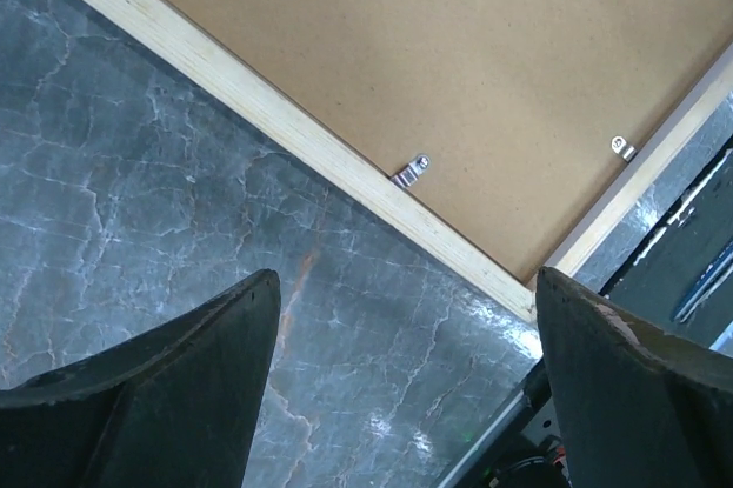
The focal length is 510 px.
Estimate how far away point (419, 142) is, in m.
0.231
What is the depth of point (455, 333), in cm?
29.0
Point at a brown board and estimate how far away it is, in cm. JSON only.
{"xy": [485, 48], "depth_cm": 22.6}
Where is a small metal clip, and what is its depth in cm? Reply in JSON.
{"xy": [405, 178], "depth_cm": 23.2}
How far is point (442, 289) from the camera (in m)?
0.276
